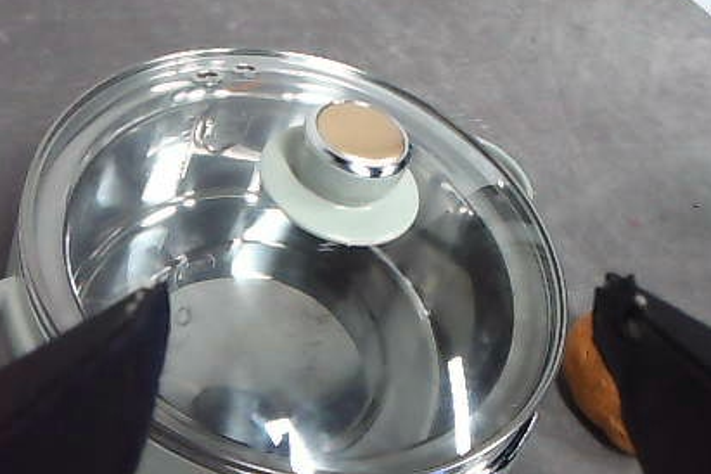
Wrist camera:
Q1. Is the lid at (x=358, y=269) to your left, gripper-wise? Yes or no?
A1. Yes.

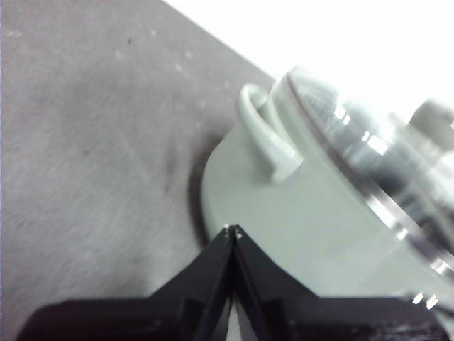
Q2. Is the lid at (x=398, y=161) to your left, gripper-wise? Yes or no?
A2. No.

